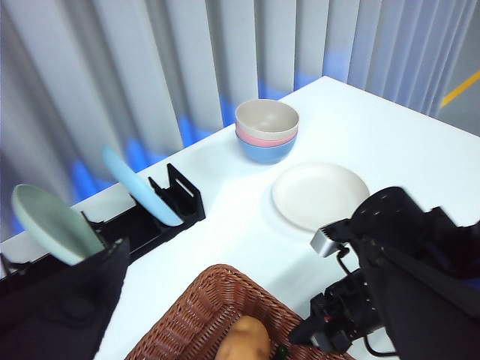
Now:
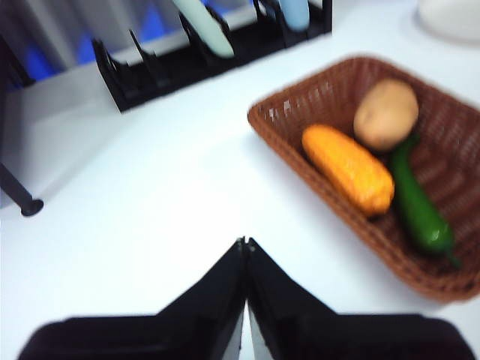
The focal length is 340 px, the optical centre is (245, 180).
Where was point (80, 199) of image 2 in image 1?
out of view
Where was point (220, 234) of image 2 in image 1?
out of view
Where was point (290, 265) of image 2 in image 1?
out of view
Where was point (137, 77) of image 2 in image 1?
[13, 294]
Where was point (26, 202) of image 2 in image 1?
out of view
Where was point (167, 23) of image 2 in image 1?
hidden
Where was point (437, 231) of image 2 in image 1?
out of view
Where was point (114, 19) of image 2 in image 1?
out of view
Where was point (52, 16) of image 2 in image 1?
out of view
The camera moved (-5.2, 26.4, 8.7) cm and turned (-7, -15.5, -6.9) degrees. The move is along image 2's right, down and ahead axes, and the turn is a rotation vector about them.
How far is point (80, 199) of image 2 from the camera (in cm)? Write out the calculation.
Match in image 1: out of view, so can't triangulate
Depth ≈ 44.8 cm
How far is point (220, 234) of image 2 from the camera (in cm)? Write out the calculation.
Match in image 1: out of view, so can't triangulate
Depth ≈ 37.7 cm
